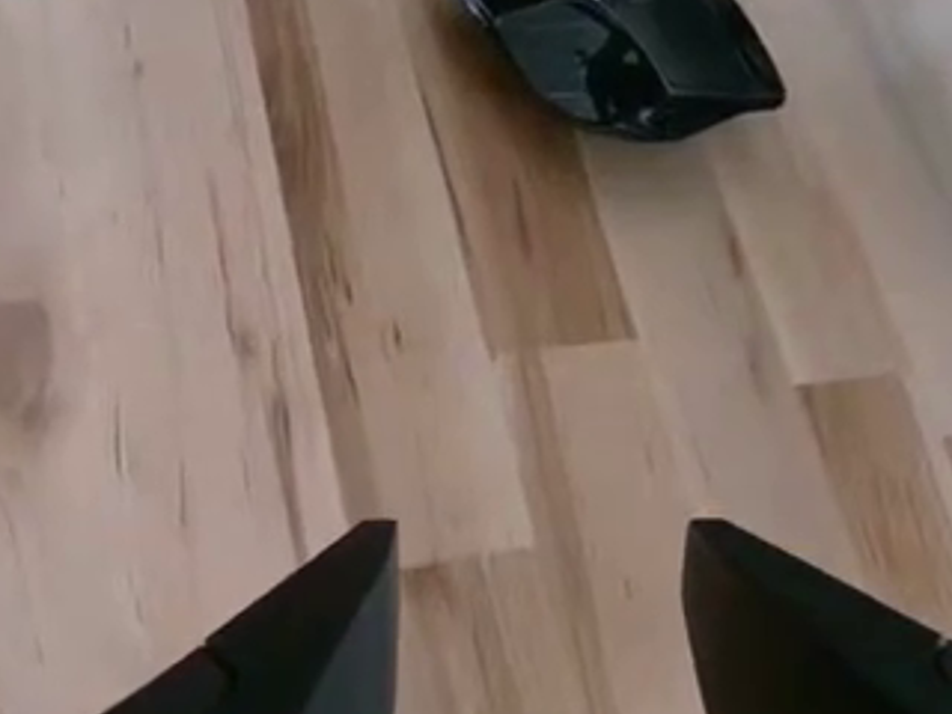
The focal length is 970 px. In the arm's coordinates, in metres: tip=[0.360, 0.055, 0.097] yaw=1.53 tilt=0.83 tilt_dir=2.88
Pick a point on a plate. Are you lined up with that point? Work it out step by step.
Plate: at (611, 19)
Going straight down, the gripper lands at: (394, 695)
Offset right in the picture ~ 0.053 m
Offset up in the picture ~ 0.187 m
Picture right, in the arm's axes = (cos(yaw), sin(yaw)) = (cos(1.53), sin(1.53)) = (0.041, 0.999)
Picture up, in the arm's axes = (-sin(yaw), cos(yaw)) = (-0.999, 0.041)
Move = offset right * picture right + offset up * picture up = 0.053 * (0.041, 0.999) + 0.187 * (-0.999, 0.041) = (-0.185, 0.061) m
Target = tip + move = (0.360, 0.055) + (-0.185, 0.061) = (0.175, 0.116) m
Length of the move = sqrt((-0.185)**2 + 0.061**2) = 0.195 m
Lined up (within 0.02 m)? 0.195 >= 0.02, so no
